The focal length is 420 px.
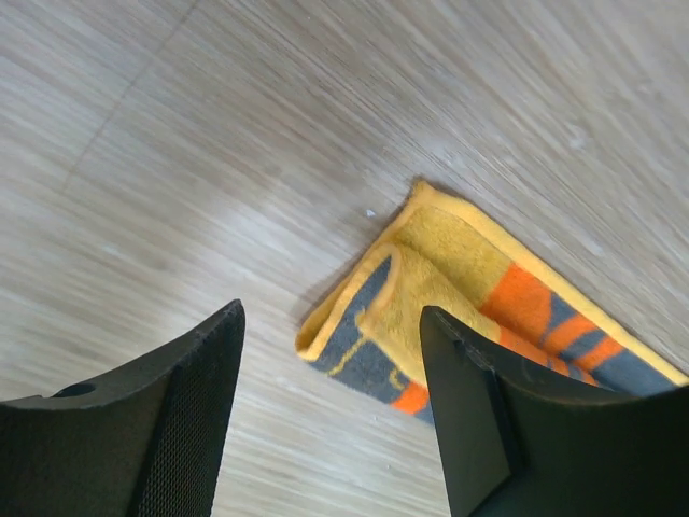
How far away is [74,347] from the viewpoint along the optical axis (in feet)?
0.70

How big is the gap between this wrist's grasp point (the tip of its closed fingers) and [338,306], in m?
0.06

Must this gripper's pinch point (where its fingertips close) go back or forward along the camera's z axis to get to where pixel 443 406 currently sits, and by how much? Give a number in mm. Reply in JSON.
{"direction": "back", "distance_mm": 32}

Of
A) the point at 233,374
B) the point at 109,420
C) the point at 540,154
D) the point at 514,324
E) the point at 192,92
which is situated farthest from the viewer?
the point at 514,324

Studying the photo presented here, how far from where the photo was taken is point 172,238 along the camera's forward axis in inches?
7.46

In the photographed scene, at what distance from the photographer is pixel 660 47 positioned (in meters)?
0.17

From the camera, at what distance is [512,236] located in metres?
0.21

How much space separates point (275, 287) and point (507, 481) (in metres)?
0.15

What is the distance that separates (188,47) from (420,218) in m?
0.12

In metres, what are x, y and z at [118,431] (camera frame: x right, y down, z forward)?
(-0.034, 0.025, 0.062)

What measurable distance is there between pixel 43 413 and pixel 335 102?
0.15 metres

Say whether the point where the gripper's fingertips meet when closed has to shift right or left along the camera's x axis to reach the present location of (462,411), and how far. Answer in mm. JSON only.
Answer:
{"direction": "right", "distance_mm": 31}

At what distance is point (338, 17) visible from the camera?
0.15 meters

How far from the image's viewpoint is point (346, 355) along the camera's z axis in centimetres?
21.3

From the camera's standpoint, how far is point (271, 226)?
192 millimetres

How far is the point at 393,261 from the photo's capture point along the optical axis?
183 millimetres

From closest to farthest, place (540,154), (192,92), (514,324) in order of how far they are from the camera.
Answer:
(192,92) < (540,154) < (514,324)

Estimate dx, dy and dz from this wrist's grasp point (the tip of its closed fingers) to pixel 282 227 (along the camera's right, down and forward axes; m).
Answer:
(-0.025, -0.033, 0.043)

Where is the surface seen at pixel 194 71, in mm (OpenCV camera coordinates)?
(-56, -71, 157)

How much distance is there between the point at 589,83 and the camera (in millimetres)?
174

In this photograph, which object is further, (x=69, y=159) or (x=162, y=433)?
(x=69, y=159)

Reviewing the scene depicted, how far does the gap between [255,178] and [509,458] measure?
143 mm

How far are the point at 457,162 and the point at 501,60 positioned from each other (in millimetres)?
43

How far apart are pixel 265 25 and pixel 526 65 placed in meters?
0.10

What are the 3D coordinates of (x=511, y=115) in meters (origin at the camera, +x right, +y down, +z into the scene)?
(0.070, -0.061, 0.178)

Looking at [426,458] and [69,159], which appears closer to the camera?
[69,159]

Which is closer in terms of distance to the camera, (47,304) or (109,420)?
(109,420)
